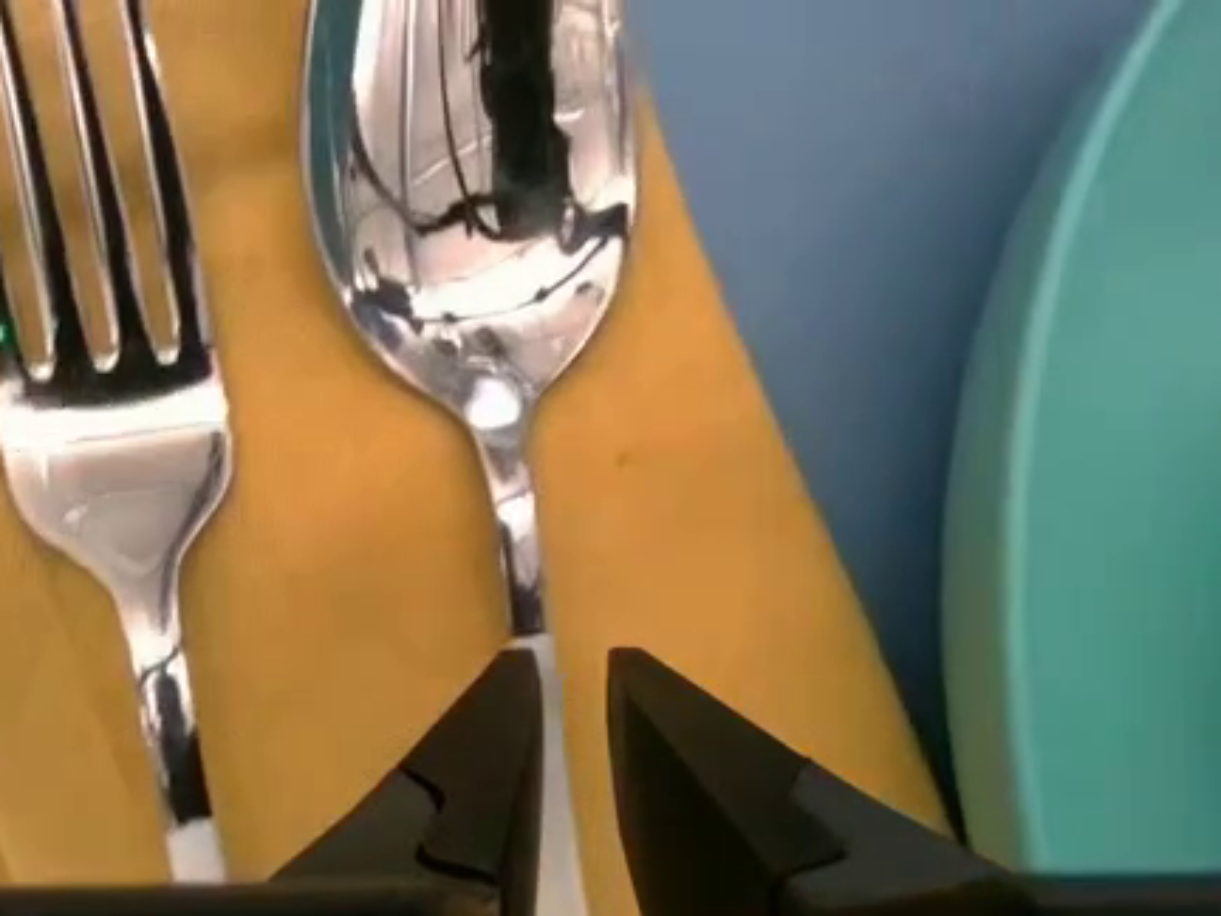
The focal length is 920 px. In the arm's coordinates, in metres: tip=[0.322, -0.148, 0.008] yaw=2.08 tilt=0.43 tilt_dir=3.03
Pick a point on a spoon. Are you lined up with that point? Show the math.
Spoon: at (479, 196)
Going straight down, the gripper lands at: (539, 666)
Gap right in the picture ≈ -0.009 m
Gap up in the picture ≈ 0.059 m
Picture right, in the arm's axes = (cos(yaw), sin(yaw)) = (cos(2.08), sin(2.08)) = (-0.487, 0.873)
Picture up, in the arm's axes = (-sin(yaw), cos(yaw)) = (-0.873, -0.487)
Move = gap right * picture right + gap up * picture up = -0.009 * (-0.487, 0.873) + 0.059 * (-0.873, -0.487) = (-0.047, -0.037) m
Goal = tip + move = (0.322, -0.148) + (-0.047, -0.037) = (0.275, -0.185) m
Length of the move = sqrt((-0.047)^2 + (-0.037)^2) = 0.060 m
Lined up (within 0.02 m)? 0.060 >= 0.02, so no
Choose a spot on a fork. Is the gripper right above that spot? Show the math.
Fork: at (91, 368)
Going straight down, the gripper lands at: (539, 666)
Gap right in the picture ≈ -0.054 m
Gap up in the picture ≈ 0.037 m
Picture right, in the arm's axes = (cos(yaw), sin(yaw)) = (cos(2.08), sin(2.08)) = (-0.487, 0.873)
Picture up, in the arm's axes = (-sin(yaw), cos(yaw)) = (-0.873, -0.487)
Move = gap right * picture right + gap up * picture up = -0.054 * (-0.487, 0.873) + 0.037 * (-0.873, -0.487) = (-0.006, -0.065) m
Goal = tip + move = (0.322, -0.148) + (-0.006, -0.065) = (0.316, -0.213) m
Length of the move = sqrt((-0.006)^2 + (-0.065)^2) = 0.065 m
Lined up (within 0.02 m)? 0.065 >= 0.02, so no
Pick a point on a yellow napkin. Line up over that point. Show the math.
Yellow napkin: at (332, 566)
Going straight down, the gripper lands at: (539, 666)
Gap right in the picture ≈ -0.026 m
Gap up in the picture ≈ 0.013 m
Picture right, in the arm's axes = (cos(yaw), sin(yaw)) = (cos(2.08), sin(2.08)) = (-0.487, 0.873)
Picture up, in the arm's axes = (-sin(yaw), cos(yaw)) = (-0.873, -0.487)
Move = gap right * picture right + gap up * picture up = -0.026 * (-0.487, 0.873) + 0.013 * (-0.873, -0.487) = (0.001, -0.029) m
Goal = tip + move = (0.322, -0.148) + (0.001, -0.029) = (0.323, -0.177) m
Length of the move = sqrt(0.001^2 + (-0.029)^2) = 0.029 m
Lined up to begin with (within 0.02 m)? 0.029 >= 0.02, so no
